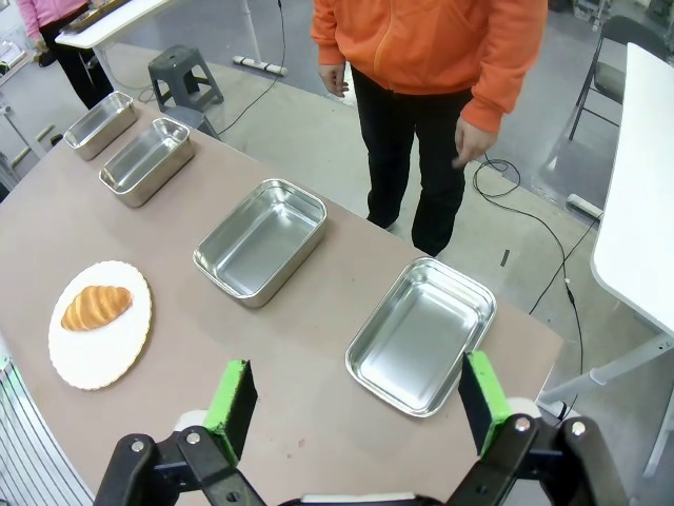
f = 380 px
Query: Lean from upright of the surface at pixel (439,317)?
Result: 88°
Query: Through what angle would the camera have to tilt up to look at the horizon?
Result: 59°
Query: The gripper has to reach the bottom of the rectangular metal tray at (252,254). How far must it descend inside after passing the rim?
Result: 5.1 centimetres
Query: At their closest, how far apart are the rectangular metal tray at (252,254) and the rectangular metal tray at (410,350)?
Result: 12.4 centimetres
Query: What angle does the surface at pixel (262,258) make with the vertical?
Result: 88°
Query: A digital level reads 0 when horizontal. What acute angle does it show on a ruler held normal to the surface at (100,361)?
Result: 83°
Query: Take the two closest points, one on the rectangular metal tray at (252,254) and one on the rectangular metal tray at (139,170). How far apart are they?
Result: 19.2 centimetres
